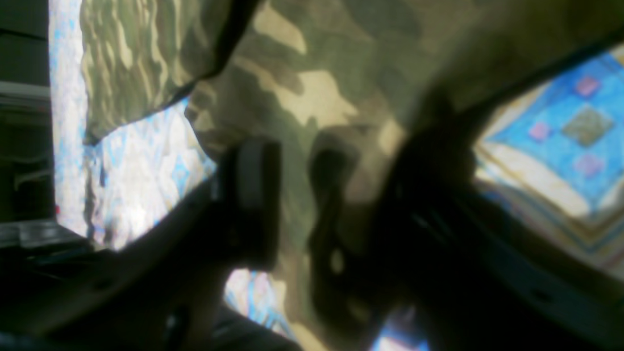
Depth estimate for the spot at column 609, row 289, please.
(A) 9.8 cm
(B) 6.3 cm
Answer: B
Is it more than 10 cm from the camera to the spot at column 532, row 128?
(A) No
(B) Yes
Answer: A
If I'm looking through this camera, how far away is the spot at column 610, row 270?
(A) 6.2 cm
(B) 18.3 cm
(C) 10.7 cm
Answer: A
